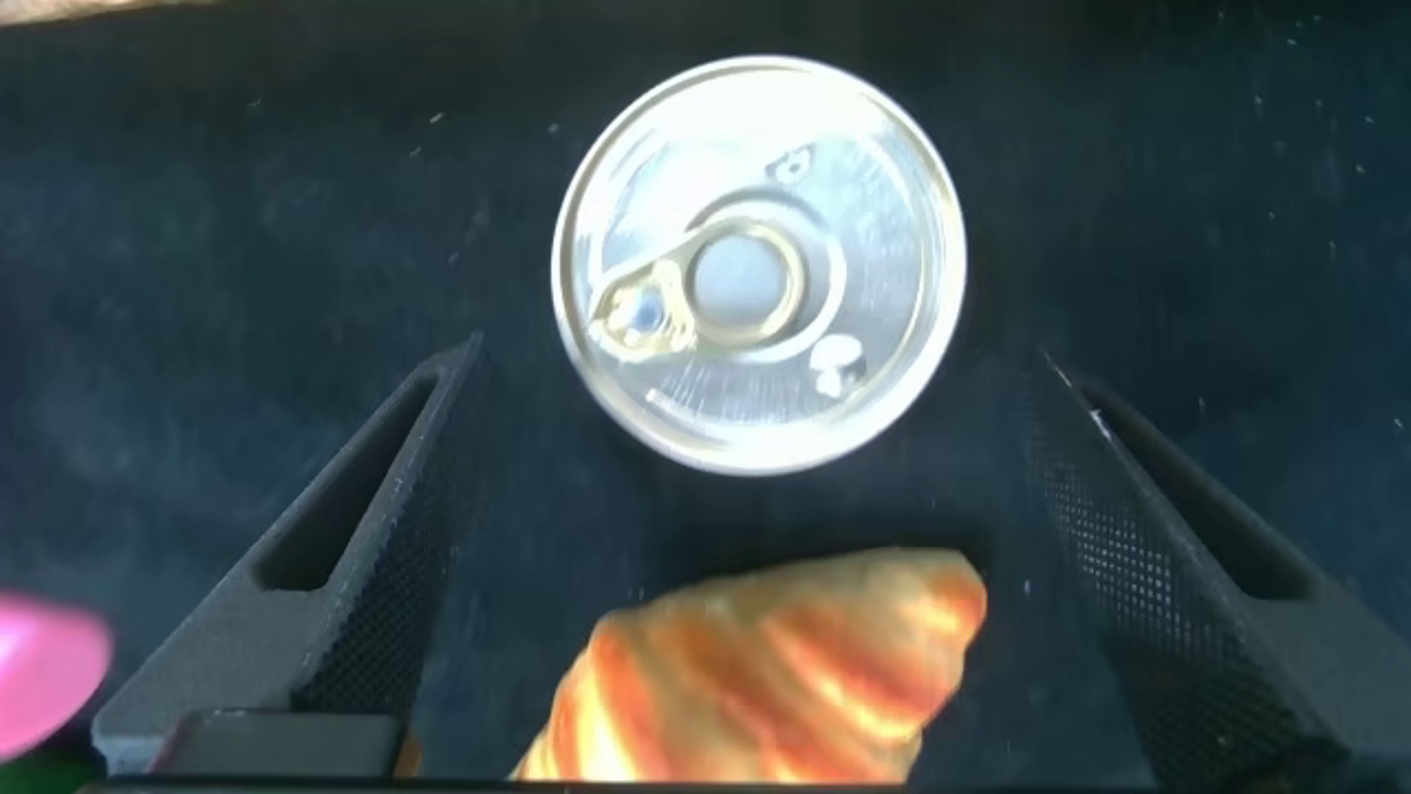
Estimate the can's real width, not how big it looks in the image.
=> ~67 millimetres.
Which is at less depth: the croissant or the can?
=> The can.
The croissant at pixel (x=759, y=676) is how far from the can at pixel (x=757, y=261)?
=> ~84 millimetres.
